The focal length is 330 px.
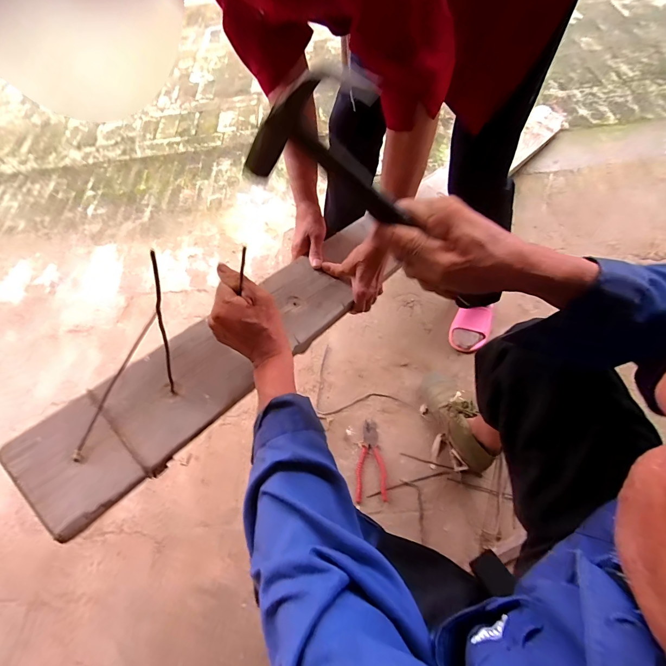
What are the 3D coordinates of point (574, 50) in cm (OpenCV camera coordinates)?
(120.7, -141.3, 166.8)

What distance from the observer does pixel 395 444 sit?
0.831m

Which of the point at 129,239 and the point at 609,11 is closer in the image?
the point at 129,239

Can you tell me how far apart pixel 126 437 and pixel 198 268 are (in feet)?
2.835

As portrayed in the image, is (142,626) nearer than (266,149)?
No

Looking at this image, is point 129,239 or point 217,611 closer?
point 217,611

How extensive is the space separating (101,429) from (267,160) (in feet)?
1.111

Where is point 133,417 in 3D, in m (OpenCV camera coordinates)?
(-0.232, 0.098, 0.386)

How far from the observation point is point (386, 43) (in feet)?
1.159

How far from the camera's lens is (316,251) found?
1.908ft

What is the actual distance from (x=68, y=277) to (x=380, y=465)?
1.218 meters

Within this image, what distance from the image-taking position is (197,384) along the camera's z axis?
0.426 metres

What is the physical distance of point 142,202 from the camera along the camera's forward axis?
51.14 inches

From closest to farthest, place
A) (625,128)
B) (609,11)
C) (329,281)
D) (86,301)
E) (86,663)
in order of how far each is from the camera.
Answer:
(329,281) < (86,663) < (86,301) < (625,128) < (609,11)

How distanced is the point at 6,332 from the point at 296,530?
1.297 metres

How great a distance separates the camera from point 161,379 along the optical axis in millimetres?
417

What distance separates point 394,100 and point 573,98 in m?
1.809

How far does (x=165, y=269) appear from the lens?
1137mm

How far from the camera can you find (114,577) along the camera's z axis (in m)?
0.762

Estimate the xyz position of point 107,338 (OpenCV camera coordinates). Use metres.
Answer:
(-0.708, 0.018, 1.047)

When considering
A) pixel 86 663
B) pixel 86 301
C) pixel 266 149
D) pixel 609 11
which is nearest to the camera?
pixel 266 149

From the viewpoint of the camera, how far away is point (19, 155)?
1698 mm

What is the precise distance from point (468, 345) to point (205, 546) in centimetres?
82.4
